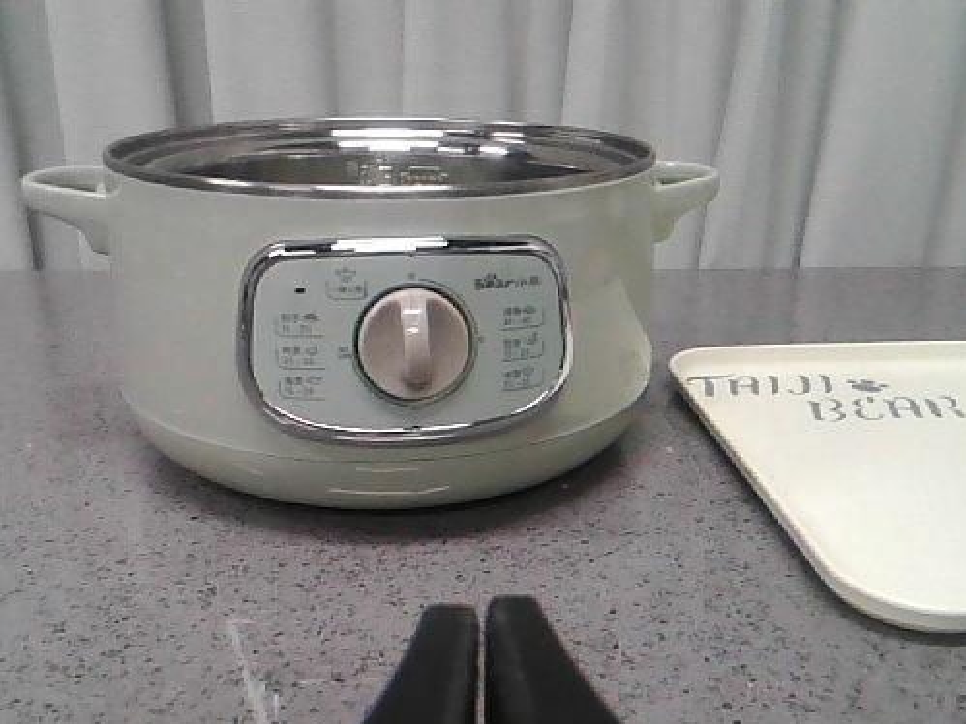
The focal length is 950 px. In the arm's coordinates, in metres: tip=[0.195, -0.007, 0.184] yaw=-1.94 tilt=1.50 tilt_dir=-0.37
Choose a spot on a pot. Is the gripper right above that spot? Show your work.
Pot: pixel (376, 310)
Going straight down, the gripper lands: below the picture
Error right in the picture ≈ -0.029 m
Error up in the picture ≈ 0.214 m
Picture right, in the arm's axes = (cos(yaw), sin(yaw)) = (cos(-1.94), sin(-1.94)) = (-0.361, -0.933)
Picture up, in the arm's axes = (-sin(yaw), cos(yaw)) = (0.933, -0.361)
Move = error right × picture right + error up × picture up = -0.029 × (-0.361, -0.933) + 0.214 × (0.933, -0.361) = (0.210, -0.050) m
Target = tip + move = (0.195, -0.007) + (0.210, -0.050) = (0.405, -0.057) m
Distance to move = √(0.210² + (-0.050)²) = 0.216 m
Lined up (within 0.02 m)? 0.216 ≥ 0.02, so no
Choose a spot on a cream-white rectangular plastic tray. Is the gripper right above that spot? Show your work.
Cream-white rectangular plastic tray: pixel (935, 475)
Going straight down, the gripper lands: below the picture
Error right in the picture ≈ 0.208 m
Error up in the picture ≈ 0.270 m
Picture right, in the arm's axes = (cos(yaw), sin(yaw)) = (cos(-1.94), sin(-1.94)) = (-0.361, -0.933)
Picture up, in the arm's axes = (-sin(yaw), cos(yaw)) = (0.933, -0.361)
Move = error right × picture right + error up × picture up = 0.208 × (-0.361, -0.933) + 0.270 × (0.933, -0.361) = (0.177, -0.292) m
Target = tip + move = (0.195, -0.007) + (0.177, -0.292) = (0.372, -0.299) m
Distance to move = √(0.177² + (-0.292)²) = 0.341 m
Lined up (within 0.02 m)? 0.341 ≥ 0.02, so no
